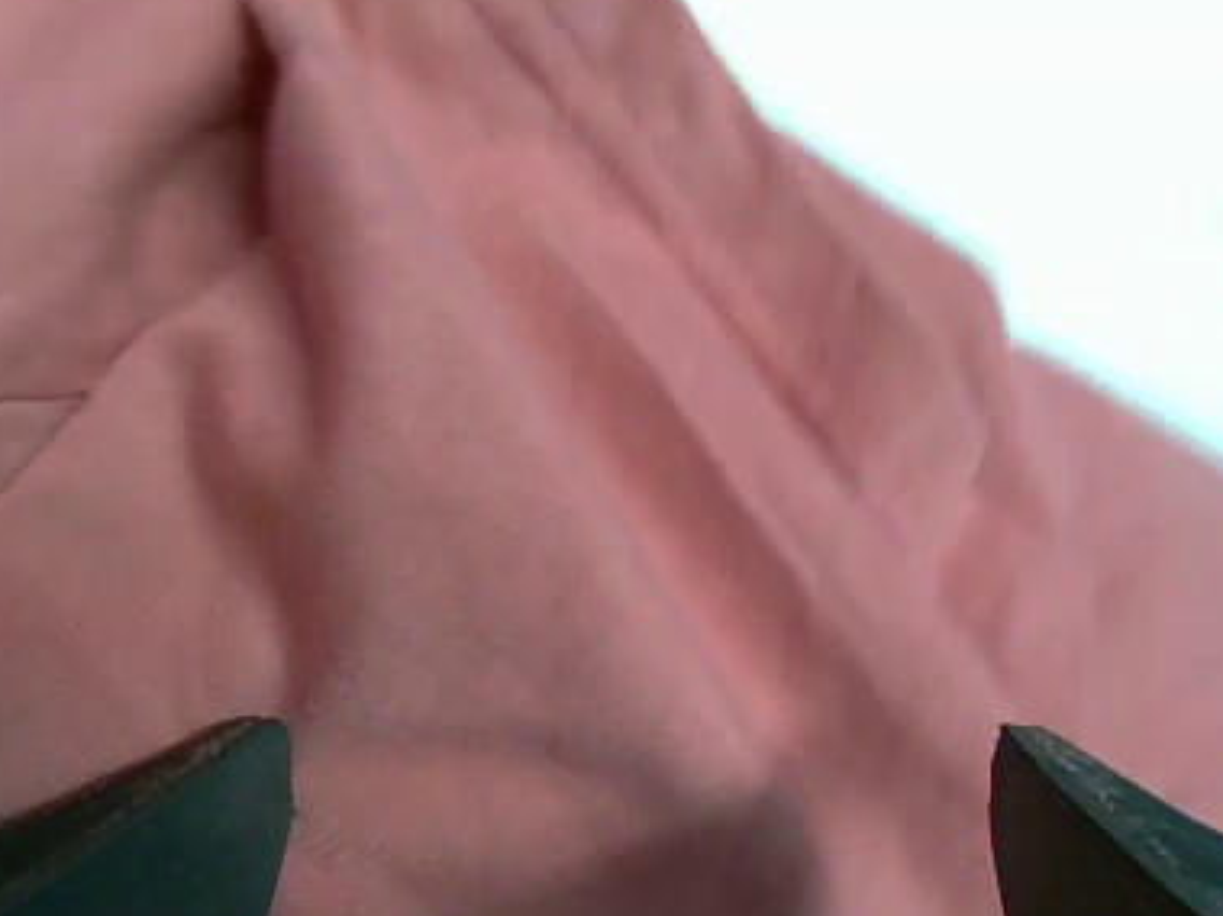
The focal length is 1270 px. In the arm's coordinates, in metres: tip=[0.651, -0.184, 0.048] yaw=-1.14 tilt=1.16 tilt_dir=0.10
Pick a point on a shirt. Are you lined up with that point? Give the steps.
Shirt: at (634, 404)
Spot straight below the gripper: (531, 757)
Offset right in the image ≈ 0.019 m
Offset up in the image ≈ 0.053 m
Image right, in the arm's axes = (cos(yaw), sin(yaw)) = (cos(-1.14), sin(-1.14)) = (0.418, -0.909)
Image up, in the arm's axes = (-sin(yaw), cos(yaw)) = (0.909, 0.418)
Move = offset right * image right + offset up * image up = 0.019 * (0.418, -0.909) + 0.053 * (0.909, 0.418) = (0.056, 0.005) m
Goal = tip + move = (0.651, -0.184) + (0.056, 0.005) = (0.707, -0.179) m
Distance to move = sqrt(0.056^2 + 0.005^2) = 0.056 m
Lined up (within 0.02 m)? 0.056 >= 0.02, so no
